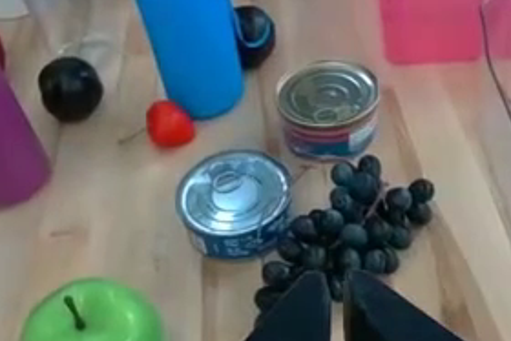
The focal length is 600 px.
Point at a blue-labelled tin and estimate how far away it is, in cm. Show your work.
Pixel: (232, 197)
Edge pixels: (177, 205), (289, 205)
Apparent size = 289 - 177 = 112 px
True size: about 8.0 cm
Distance = focal length * true size / apparent size = 600 * 8.0 / 112 = 42.9 cm
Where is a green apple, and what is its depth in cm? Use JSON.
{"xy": [92, 338], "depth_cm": 32.4}
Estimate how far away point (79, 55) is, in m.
0.633
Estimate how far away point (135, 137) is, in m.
0.532
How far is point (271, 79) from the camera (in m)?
0.569
